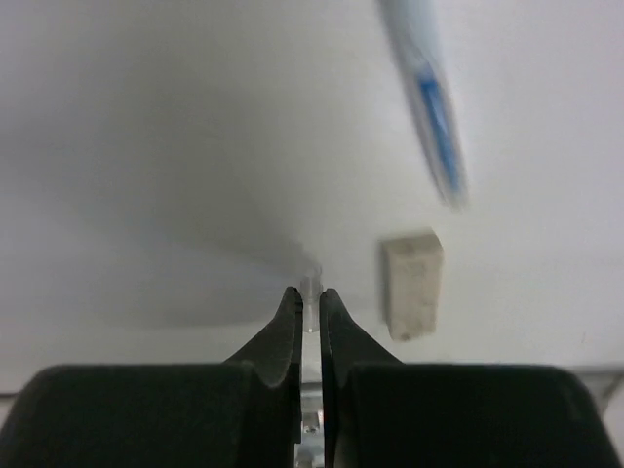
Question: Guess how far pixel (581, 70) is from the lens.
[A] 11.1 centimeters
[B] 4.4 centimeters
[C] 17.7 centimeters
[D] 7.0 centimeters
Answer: A

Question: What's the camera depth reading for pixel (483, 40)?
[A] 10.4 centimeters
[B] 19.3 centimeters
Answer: A

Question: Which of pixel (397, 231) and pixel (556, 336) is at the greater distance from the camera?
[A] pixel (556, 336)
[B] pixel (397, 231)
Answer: A

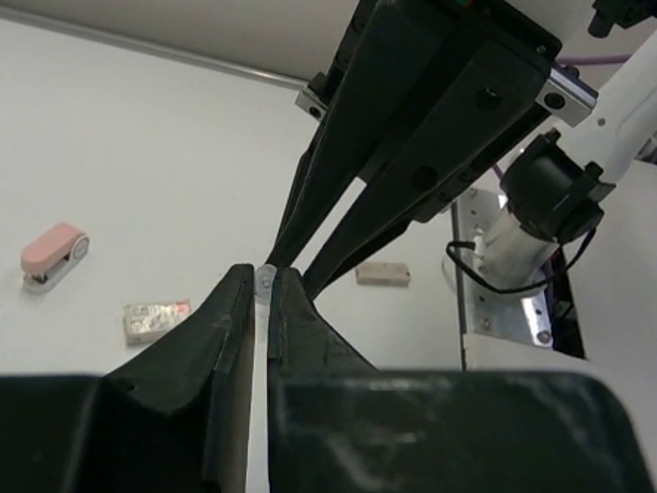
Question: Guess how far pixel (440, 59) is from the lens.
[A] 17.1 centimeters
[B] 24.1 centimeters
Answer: A

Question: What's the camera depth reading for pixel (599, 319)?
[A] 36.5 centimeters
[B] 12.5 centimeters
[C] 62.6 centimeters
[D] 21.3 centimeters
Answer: C

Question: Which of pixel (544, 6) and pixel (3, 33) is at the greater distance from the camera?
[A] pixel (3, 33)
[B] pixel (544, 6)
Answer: A

